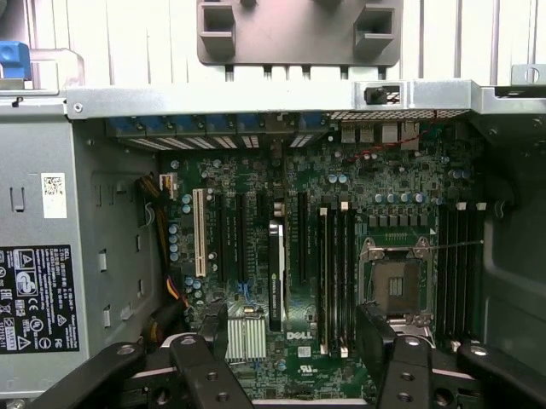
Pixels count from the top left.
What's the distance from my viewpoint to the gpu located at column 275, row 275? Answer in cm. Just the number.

26.9

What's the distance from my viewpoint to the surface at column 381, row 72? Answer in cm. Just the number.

35.0

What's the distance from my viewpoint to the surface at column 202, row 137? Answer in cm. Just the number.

23.8

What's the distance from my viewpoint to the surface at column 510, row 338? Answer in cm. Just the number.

31.0

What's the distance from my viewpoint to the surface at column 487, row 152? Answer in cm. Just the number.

33.3

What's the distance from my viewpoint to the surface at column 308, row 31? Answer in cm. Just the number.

34.0

